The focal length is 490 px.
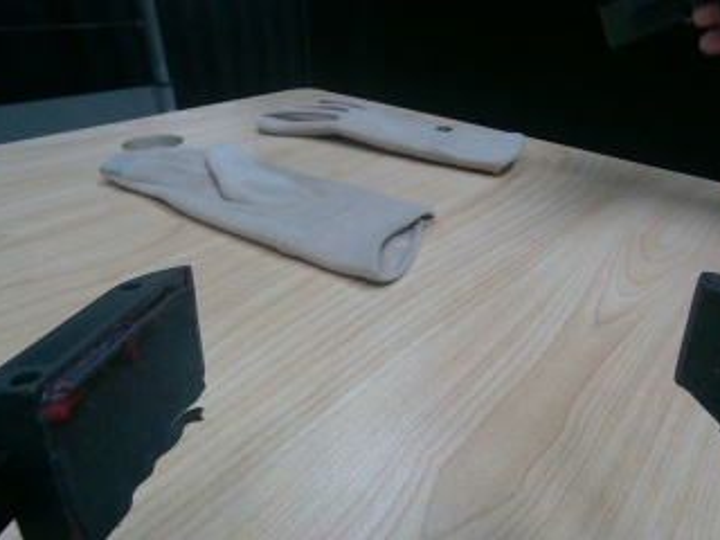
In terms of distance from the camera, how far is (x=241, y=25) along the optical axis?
1.052m

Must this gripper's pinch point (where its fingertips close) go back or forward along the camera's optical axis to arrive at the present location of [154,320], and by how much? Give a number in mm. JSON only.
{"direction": "back", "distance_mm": 34}

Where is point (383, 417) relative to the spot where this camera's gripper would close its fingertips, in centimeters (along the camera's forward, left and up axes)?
(6.0, 0.9, -5.0)

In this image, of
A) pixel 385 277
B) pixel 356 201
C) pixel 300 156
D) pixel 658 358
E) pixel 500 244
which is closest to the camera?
pixel 658 358

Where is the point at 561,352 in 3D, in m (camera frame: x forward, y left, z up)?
(0.198, -0.084, -0.034)

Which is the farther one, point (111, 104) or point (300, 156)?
point (111, 104)

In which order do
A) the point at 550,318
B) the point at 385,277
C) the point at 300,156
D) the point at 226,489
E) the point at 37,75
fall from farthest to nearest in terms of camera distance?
the point at 37,75 > the point at 300,156 > the point at 385,277 > the point at 550,318 > the point at 226,489

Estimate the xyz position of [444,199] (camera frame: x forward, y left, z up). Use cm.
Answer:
(33.1, -5.8, 4.8)

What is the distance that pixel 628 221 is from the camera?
11.84 inches

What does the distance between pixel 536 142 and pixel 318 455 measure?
14.82 inches

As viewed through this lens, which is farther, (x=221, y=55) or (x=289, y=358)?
(x=221, y=55)

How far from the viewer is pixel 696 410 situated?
0.169 meters

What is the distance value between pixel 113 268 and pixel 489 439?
0.664 feet

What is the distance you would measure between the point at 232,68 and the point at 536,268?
1031 millimetres

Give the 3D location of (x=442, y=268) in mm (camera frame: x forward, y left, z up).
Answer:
(254, -44, 1)

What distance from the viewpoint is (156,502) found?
145 millimetres

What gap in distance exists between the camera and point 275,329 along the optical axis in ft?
0.700

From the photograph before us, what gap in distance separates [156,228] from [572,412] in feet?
0.805

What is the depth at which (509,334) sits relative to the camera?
208 mm

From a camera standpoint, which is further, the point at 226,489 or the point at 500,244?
the point at 500,244

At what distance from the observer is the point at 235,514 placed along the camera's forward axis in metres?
0.141

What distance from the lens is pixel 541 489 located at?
14.5 centimetres

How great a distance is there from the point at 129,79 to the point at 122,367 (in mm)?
1226

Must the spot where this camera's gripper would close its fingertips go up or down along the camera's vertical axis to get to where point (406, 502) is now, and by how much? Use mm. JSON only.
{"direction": "down", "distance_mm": 67}

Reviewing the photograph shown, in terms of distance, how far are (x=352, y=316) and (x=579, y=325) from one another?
4.04 inches

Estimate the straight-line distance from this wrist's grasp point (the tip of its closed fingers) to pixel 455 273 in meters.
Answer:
0.144

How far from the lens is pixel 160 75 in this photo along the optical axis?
1.110 meters
